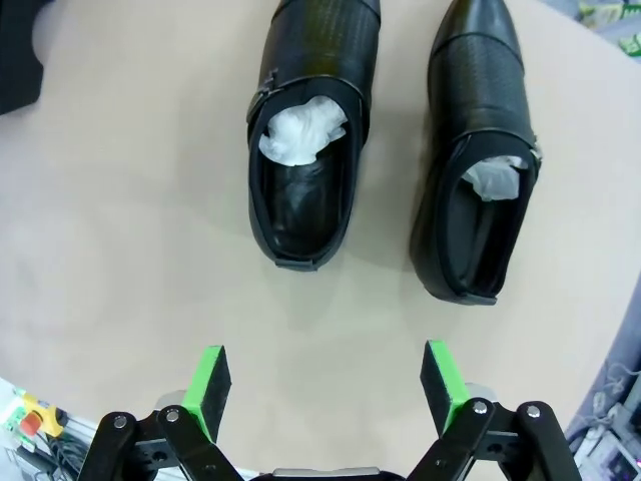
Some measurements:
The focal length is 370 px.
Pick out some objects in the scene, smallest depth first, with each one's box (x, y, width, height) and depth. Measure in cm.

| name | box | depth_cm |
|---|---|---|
| black plastic part | [201, 347, 30, 95] | 11.4 |
| white crumpled paper | [463, 156, 64, 45] | 23.7 |
| black leather shoe | [411, 0, 130, 305] | 23.9 |
| white crumpled paper | [259, 96, 89, 70] | 24.0 |
| black leather shoe | [247, 0, 134, 271] | 24.4 |
| yellow tool | [21, 393, 42, 44] | 48.7 |
| white cable | [577, 363, 64, 64] | 143.3 |

